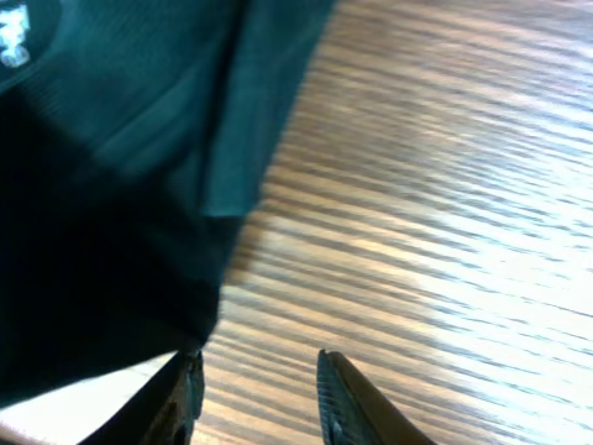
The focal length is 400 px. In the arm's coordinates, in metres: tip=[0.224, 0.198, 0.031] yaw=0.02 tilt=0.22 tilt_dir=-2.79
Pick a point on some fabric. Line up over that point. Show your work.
Fabric: pixel (78, 118)
Spot straight below the gripper: (287, 266)
Gap right in the image ≈ -0.058 m
Gap up in the image ≈ 0.048 m
Image right, in the arm's axes = (cos(yaw), sin(yaw)) = (cos(0.02), sin(0.02)) = (1.000, 0.020)
Image up, in the arm's axes = (-sin(yaw), cos(yaw)) = (-0.020, 1.000)
Move = gap right × image right + gap up × image up = -0.058 × (1.000, 0.020) + 0.048 × (-0.020, 1.000) = (-0.059, 0.047) m
New position = tip + move = (0.224, 0.198) + (-0.059, 0.047) = (0.165, 0.245) m
Distance to move = √((-0.059)² + 0.047²) = 0.075 m
Lined up to begin with (within 0.02 m)? 0.075 ≥ 0.02, so no
